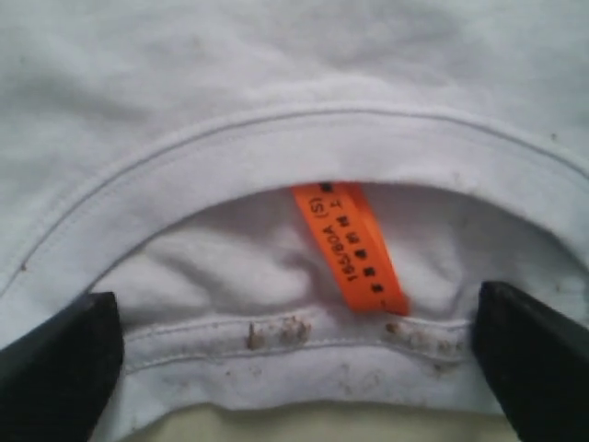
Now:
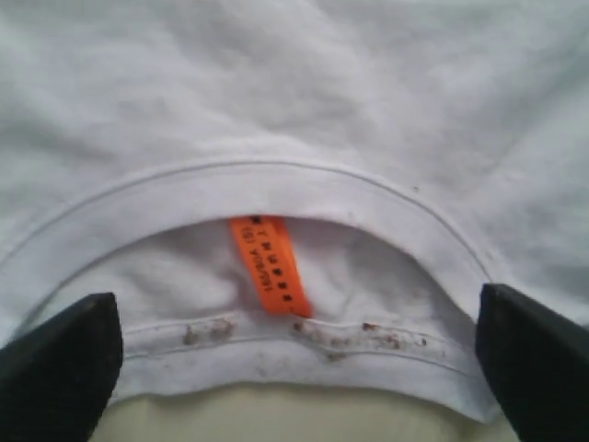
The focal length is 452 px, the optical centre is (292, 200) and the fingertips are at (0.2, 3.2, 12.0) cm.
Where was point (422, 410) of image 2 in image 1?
out of view
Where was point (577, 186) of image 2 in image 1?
out of view
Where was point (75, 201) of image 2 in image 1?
[107, 172]
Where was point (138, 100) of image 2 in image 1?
[169, 41]
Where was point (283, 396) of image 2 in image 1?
[377, 419]
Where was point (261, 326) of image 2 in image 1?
[344, 328]
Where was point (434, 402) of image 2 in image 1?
out of view
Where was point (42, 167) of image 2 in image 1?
[65, 132]
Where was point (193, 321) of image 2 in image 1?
[258, 319]
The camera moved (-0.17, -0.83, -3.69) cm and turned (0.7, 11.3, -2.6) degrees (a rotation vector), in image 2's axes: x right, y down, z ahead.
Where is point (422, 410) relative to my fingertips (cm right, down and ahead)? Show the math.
Same point in image 1: out of view, so can't triangulate
Depth ≈ 17.6 cm
Right of the camera = (x − centre x) × depth ÷ focal length = (422 − 292) × 17.6 ÷ 452 = 5.1 cm
Down from the camera = (y − centre y) × depth ÷ focal length = (410 − 200) × 17.6 ÷ 452 = 8.2 cm
Offset = (right, down, depth) − fingertips = (5.1, 8.2, 17.6) − (0.2, 3.2, 12.0) = (4.9, 5.0, 5.6) cm
Between the fingers? no
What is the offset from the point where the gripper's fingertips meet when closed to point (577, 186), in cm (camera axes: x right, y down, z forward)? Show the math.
Same point in image 1: out of view, so can't triangulate
Depth ≈ 17.5 cm
Right of the camera = (x − centre x) × depth ÷ focal length = (577 − 292) × 17.5 ÷ 452 = 11.0 cm
Down from the camera = (y − centre y) × depth ÷ focal length = (186 − 200) × 17.5 ÷ 452 = -0.5 cm
Offset = (right, down, depth) − fingertips = (11.0, -0.5, 17.5) − (0.2, 3.2, 12.0) = (10.8, -3.7, 5.5) cm
Between the fingers? no
